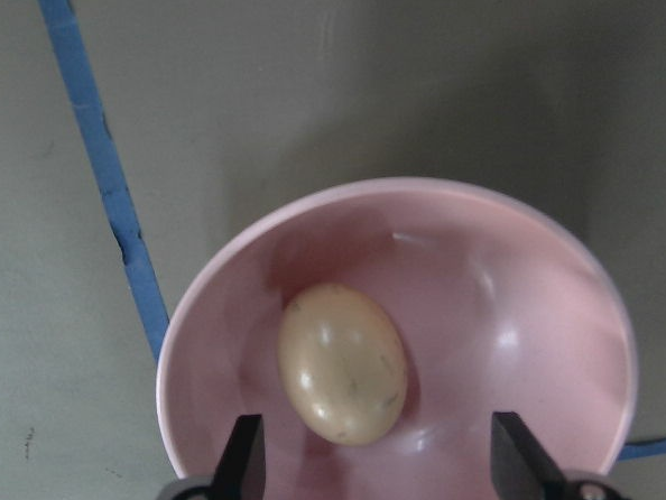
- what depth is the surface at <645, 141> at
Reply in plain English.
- Close to 175 millimeters.
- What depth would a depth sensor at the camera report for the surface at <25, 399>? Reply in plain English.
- The depth is 208 millimeters.
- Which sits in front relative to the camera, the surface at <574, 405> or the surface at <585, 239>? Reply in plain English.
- It's the surface at <574, 405>.
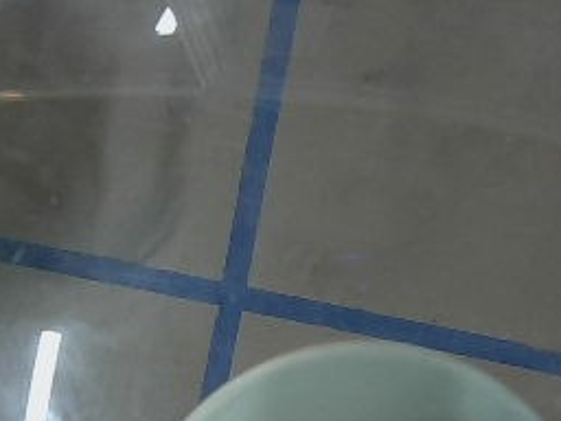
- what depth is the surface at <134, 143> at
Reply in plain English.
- Close to 342 millimeters.
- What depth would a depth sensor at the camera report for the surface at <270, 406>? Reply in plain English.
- The depth is 154 millimeters.
